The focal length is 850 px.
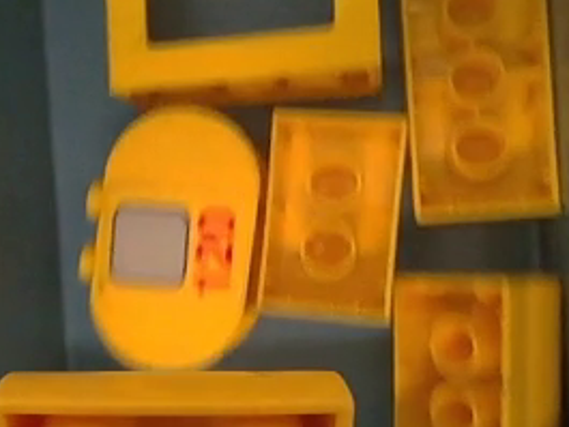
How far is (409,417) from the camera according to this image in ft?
0.677

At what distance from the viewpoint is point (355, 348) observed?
0.736ft

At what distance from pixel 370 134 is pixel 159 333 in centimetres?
6.8

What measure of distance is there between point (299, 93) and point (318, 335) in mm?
64

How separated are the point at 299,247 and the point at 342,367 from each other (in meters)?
0.040

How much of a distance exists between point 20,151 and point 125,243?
4.1 cm

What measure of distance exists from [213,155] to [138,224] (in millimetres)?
24

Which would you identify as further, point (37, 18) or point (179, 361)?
point (37, 18)

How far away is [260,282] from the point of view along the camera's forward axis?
0.205m

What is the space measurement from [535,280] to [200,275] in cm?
7.5

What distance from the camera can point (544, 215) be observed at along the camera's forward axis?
204mm

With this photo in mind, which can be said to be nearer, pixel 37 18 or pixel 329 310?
pixel 329 310

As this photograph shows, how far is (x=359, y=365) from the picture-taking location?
0.736 feet

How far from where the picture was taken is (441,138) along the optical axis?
204mm

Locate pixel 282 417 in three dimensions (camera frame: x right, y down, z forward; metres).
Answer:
(0.000, 0.019, 0.077)

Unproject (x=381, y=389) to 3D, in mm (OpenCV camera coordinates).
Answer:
(25, 46, 223)

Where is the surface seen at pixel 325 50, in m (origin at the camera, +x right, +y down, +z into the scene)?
(0.009, -0.036, 0.196)

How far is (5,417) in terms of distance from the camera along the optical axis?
2.85 inches

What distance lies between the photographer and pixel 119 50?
0.201m

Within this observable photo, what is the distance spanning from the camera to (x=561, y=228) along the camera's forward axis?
0.203 meters
